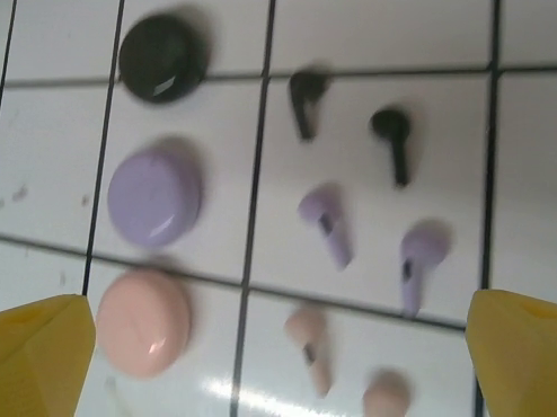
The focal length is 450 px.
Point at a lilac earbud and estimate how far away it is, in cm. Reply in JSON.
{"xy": [318, 209], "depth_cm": 18.9}
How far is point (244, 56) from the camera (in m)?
0.223
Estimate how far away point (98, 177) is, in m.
0.253
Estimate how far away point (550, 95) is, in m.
0.164
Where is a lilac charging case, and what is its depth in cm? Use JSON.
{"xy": [155, 186], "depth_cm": 21.2}
